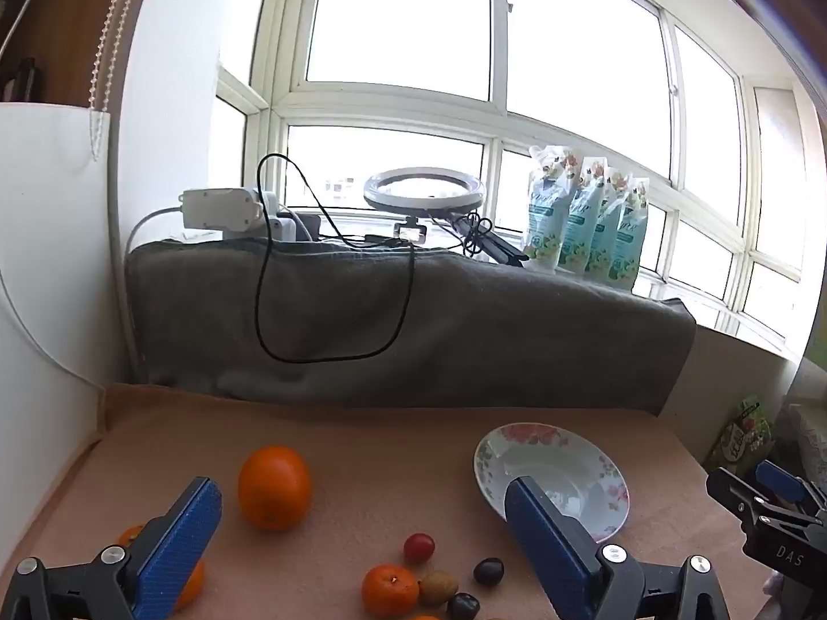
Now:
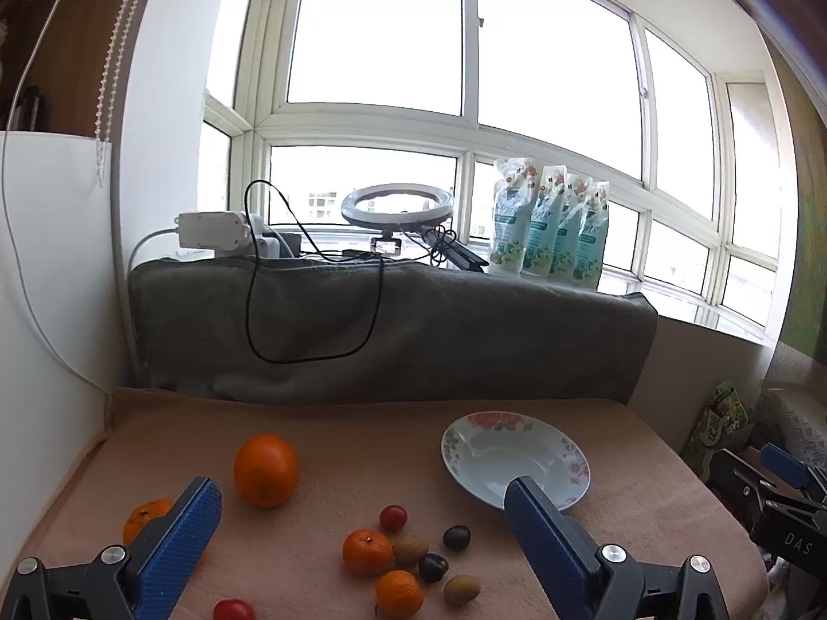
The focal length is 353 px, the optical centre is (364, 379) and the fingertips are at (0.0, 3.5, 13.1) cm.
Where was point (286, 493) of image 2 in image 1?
[297, 514]
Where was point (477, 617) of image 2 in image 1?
out of view
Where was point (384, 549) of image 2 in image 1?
[410, 590]
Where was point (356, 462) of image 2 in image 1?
[377, 478]
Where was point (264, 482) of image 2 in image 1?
[272, 502]
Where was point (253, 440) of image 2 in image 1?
[261, 453]
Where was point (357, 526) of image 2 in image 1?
[379, 558]
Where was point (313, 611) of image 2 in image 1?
out of view
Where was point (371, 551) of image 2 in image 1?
[396, 593]
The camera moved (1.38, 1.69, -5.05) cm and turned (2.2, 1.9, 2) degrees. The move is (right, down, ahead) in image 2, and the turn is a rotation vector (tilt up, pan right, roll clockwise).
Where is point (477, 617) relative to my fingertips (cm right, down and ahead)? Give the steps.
In image 1: out of view, so can't triangulate
Depth ≈ 21.6 cm
Right of the camera ≈ 8.8 cm
Down from the camera ≈ 18.4 cm
Offset = (right, down, depth) − fingertips = (8.8, 18.4, 21.6) − (0.0, 3.5, 13.1) = (8.8, 14.9, 8.5) cm
Would the fingertips close on that exact spot? no
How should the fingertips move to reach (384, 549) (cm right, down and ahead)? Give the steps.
In image 1: (410, 590)
Lens distortion: too large to triangulate
Depth ≈ 25.4 cm
Right of the camera ≈ 1.6 cm
Down from the camera ≈ 13.4 cm
Offset = (right, down, depth) − fingertips = (1.6, 13.4, 25.4) − (0.0, 3.5, 13.1) = (1.6, 9.9, 12.3) cm
Would the fingertips close on that exact spot? no
